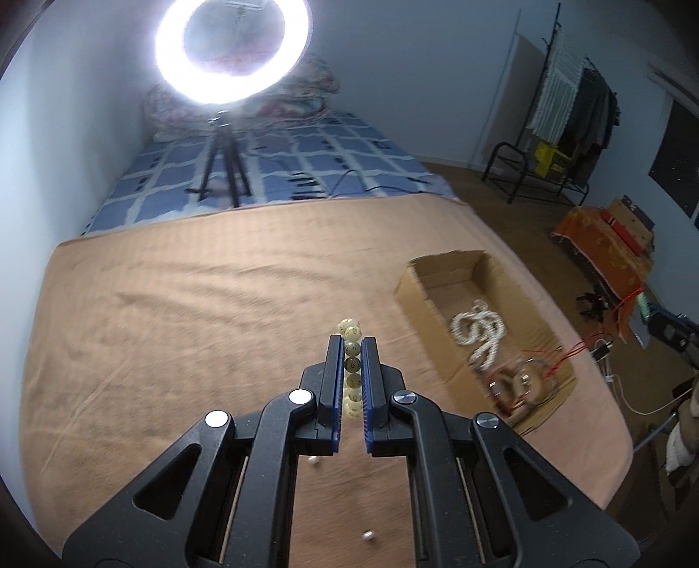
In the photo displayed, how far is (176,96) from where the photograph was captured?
64.3cm

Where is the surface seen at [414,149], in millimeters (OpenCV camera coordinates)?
(465, -921, 1764)

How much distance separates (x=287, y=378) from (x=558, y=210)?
267.4cm

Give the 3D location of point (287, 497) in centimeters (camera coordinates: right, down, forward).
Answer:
(-1.4, 5.0, 4.4)

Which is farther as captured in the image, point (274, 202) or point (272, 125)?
point (272, 125)

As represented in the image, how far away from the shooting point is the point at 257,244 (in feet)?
1.361

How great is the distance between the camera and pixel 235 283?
13.84 inches

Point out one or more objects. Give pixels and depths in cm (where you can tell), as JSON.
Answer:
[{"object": "tan blanket", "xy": [175, 315], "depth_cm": 29.5}, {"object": "pale beaded bracelet", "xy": [352, 350]}]

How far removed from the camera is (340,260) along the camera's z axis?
0.421 m

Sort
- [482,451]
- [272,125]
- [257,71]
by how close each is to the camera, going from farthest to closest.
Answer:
[272,125], [257,71], [482,451]

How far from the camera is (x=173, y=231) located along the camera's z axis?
0.398 metres

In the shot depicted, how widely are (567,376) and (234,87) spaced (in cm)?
68.3

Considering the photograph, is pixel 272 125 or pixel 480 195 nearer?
pixel 272 125

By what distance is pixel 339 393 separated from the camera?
82 millimetres

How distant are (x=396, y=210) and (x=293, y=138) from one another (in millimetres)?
551

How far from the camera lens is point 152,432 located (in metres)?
0.190

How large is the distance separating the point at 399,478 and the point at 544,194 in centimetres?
287.4
